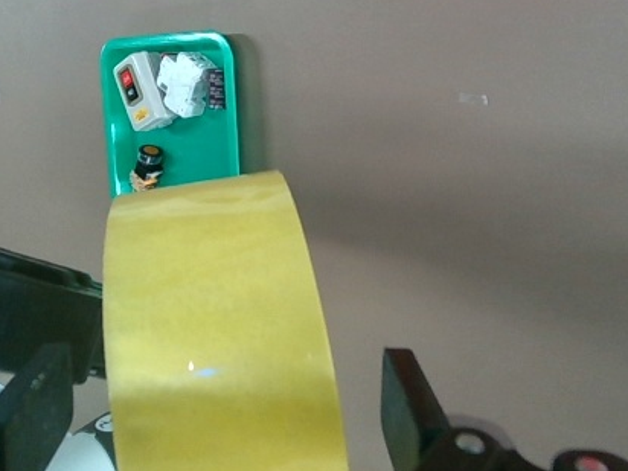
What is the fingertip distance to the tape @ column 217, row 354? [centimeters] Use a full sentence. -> The distance separating the tape @ column 217, row 354 from the fingertips is 3.6 centimeters.
